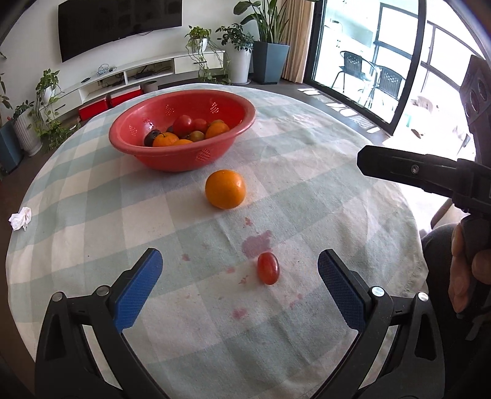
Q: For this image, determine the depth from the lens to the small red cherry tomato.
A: The depth of the small red cherry tomato is 14.0 cm.
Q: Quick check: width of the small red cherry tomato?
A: The width across the small red cherry tomato works out to 1.9 cm.
